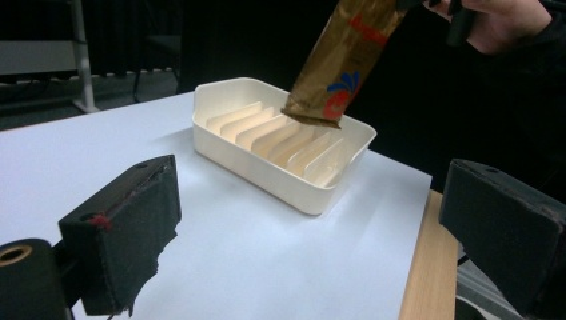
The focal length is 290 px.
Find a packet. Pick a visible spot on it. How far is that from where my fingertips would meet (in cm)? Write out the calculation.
Where the fingertips would meet: pixel (309, 176), depth: about 11.2 cm
Packet: pixel (365, 22), depth: about 26.8 cm
Ahead = object depth - fingertip depth = 26.8 - 11.2 = 15.6 cm
Right of the fingertips: about 6.7 cm
Down from the fingertips: about -13.5 cm
Distance = sqrt(ahead^2 + right^2 + down^2) = sqrt(15.6^2 + 6.7^2 + (-13.5)^2) = 21.7 cm
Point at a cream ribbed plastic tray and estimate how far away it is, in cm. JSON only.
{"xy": [295, 158], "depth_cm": 35.4}
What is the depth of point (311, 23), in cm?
87.2
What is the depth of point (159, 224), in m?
0.079
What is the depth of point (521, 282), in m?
0.065
